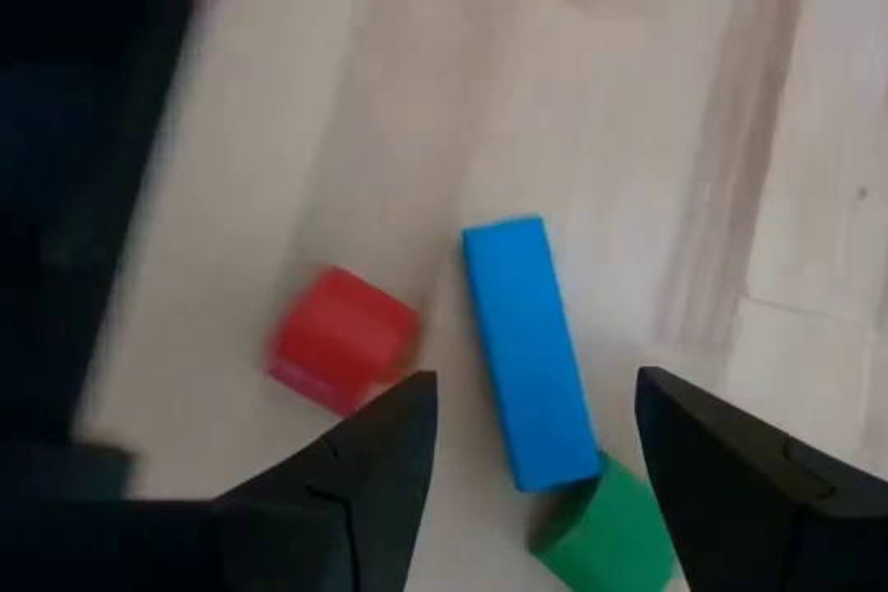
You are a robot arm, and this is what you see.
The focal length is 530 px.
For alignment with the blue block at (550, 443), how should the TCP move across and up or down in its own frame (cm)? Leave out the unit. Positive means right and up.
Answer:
[0.6, -3.1]
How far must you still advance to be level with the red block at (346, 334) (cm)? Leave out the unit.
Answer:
2.9
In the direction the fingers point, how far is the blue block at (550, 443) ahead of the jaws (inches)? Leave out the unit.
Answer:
1.0
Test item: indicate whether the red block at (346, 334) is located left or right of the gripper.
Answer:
left
